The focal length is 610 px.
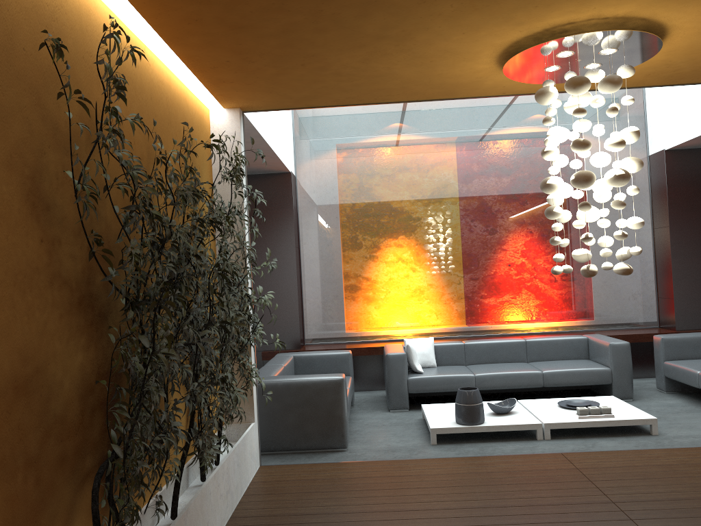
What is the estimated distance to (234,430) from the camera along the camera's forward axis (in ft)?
16.3

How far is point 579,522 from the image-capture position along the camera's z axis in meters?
3.65

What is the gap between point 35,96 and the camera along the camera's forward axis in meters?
2.37

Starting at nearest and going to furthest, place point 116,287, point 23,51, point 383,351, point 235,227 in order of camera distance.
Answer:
point 23,51 → point 116,287 → point 235,227 → point 383,351

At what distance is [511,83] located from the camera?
4775 mm

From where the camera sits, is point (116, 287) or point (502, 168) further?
point (502, 168)

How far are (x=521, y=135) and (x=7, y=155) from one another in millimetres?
7527

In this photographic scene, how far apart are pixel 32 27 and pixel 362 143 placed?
651cm

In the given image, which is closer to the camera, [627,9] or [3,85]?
[3,85]

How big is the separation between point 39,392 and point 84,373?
36 cm

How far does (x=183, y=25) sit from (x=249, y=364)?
2.45m

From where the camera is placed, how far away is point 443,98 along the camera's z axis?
16.6 feet

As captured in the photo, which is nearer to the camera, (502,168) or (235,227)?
(235,227)

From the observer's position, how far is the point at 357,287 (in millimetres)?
8640

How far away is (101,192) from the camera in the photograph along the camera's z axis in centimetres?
291

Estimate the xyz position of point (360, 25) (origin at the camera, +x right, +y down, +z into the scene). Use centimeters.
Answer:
(6, -137, 350)

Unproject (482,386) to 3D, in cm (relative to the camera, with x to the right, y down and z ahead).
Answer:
(148, 138, 680)

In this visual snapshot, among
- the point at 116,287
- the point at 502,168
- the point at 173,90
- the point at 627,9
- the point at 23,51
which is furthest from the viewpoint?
the point at 502,168

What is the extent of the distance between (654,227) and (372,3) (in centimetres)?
673

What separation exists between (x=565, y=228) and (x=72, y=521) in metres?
7.53

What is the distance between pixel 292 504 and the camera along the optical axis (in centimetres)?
418

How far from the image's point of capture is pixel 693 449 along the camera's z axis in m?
4.91

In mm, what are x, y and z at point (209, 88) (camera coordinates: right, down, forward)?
(-1047, -1290, 4496)
